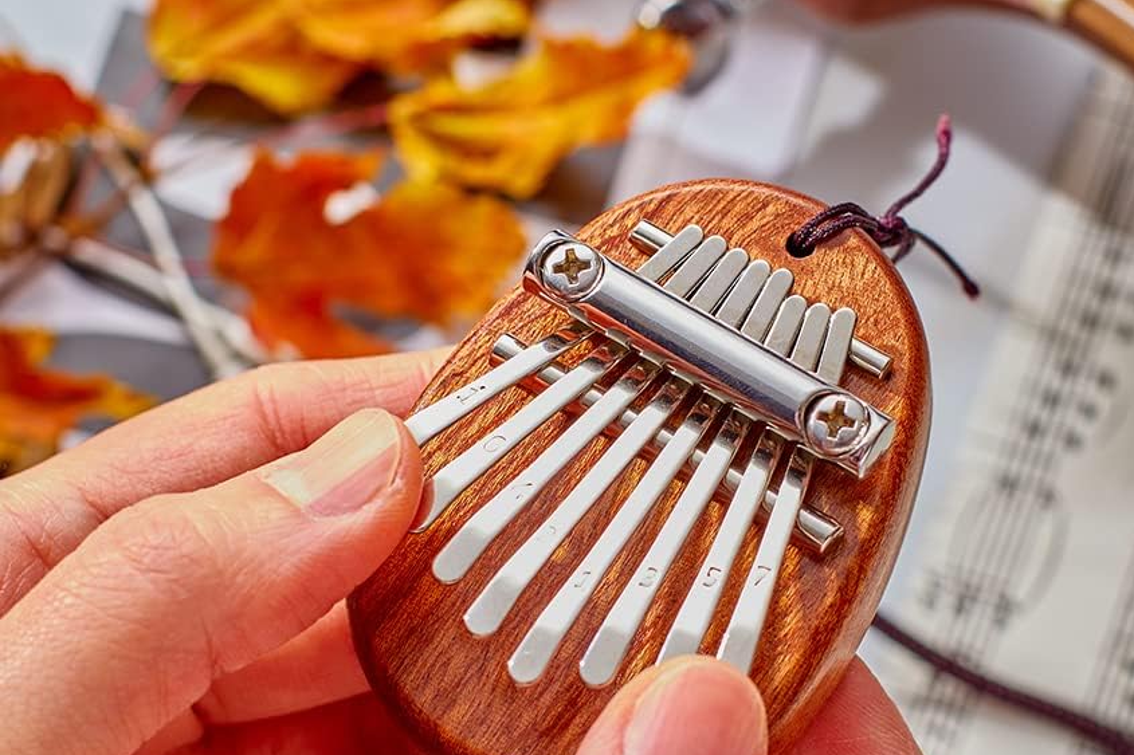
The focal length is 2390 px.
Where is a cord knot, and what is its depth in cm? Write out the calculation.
Position in the image: (887, 221)
Edges: (788, 244), (940, 177)
Apparent size = √((940 − 788)² + (244 − 177)²) = 166 px
Physical size ≈ 2.1 cm
Depth = focal length × physical size ÷ apparent size = 2390 × 2.1 ÷ 166 = 30.2 cm
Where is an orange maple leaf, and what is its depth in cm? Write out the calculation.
Position in the image: (358, 251)
Edges: (216, 248), (520, 254)
Apparent size = √((520 − 216)² + (254 − 248)²) = 304 px
Physical size ≈ 4.7 cm
Depth = focal length × physical size ÷ apparent size = 2390 × 4.7 ÷ 304 = 37.0 cm
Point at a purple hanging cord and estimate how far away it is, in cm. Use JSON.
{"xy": [1023, 699], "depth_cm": 36.2}
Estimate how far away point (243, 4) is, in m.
0.381
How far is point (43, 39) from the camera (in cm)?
39.4
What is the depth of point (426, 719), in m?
0.279
